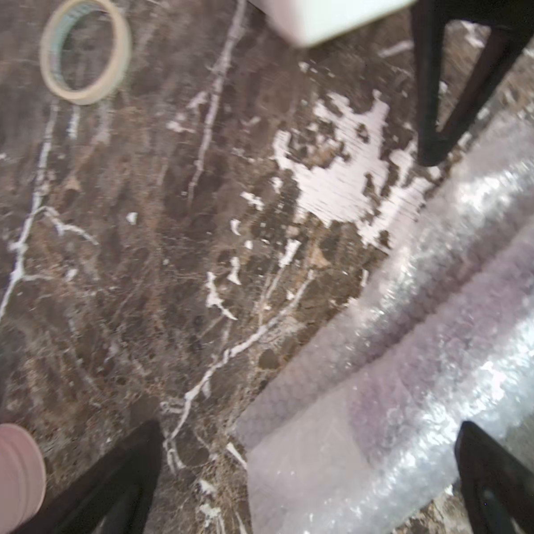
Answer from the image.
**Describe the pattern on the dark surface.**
It is a brown marble-like pattern with pale, irregular veins and patches.

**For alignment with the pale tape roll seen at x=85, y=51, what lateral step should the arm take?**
8.3 inches to the left

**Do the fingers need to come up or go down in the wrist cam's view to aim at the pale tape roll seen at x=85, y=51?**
up

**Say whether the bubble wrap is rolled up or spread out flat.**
Rolled or folded up

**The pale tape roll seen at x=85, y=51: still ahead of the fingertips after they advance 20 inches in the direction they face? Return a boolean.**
false

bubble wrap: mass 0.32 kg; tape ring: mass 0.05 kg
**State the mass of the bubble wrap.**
The bubble wrap has a mass of 0.32 kg.

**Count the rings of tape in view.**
There is one ring of tape.

